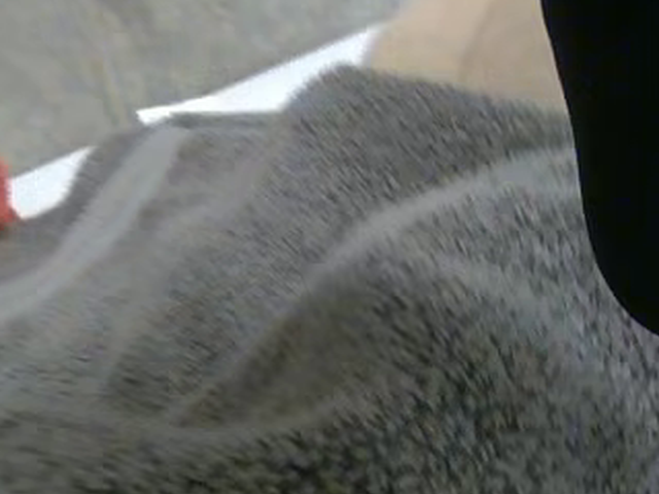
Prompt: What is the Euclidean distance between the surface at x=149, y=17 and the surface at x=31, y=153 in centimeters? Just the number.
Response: 14.5

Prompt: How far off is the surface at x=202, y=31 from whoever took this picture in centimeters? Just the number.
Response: 66.2

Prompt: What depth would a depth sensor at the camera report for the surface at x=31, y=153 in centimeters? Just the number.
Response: 60.5

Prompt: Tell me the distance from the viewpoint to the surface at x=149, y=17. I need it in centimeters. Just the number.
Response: 63.4

